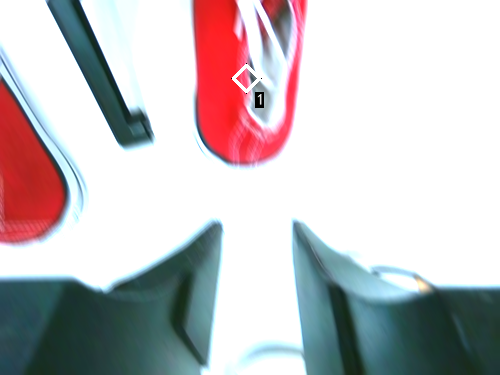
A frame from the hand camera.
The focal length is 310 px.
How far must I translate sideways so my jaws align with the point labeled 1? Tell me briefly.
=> Compared with the fingertips, the point labeled 1 sits off to the side by 0.6cm left.
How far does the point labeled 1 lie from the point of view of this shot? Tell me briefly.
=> From where the picture was taken, the point labeled 1 is about 16.3cm away.
